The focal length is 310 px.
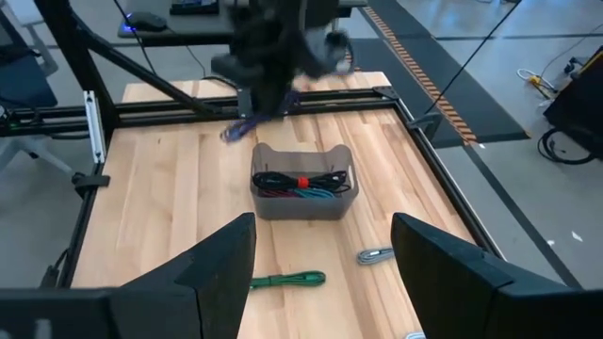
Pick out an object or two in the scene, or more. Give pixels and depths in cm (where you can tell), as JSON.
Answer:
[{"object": "red tie", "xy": [302, 181]}, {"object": "tray", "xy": [264, 200], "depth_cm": 54.6}]

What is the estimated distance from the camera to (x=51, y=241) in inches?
54.80

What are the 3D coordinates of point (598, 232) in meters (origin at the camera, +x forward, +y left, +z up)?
(1.678, -1.649, -0.326)

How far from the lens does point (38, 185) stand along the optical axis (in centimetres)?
157.3

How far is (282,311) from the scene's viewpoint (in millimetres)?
488

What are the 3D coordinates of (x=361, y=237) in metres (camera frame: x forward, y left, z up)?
(0.586, -0.120, -0.124)

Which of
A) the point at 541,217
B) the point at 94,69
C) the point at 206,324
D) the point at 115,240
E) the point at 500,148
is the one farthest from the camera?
the point at 500,148

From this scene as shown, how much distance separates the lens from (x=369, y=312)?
19.58 inches

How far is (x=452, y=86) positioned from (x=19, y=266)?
2.979 m

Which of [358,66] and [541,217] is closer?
[541,217]

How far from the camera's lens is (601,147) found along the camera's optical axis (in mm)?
2017

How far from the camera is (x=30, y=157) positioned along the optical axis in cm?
168.4

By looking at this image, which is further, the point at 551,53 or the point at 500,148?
the point at 551,53

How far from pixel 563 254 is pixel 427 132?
54.43 inches

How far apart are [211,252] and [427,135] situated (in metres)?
0.831

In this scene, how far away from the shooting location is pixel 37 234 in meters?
1.406

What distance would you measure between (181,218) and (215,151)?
0.185 metres

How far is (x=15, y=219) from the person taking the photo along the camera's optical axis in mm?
1444
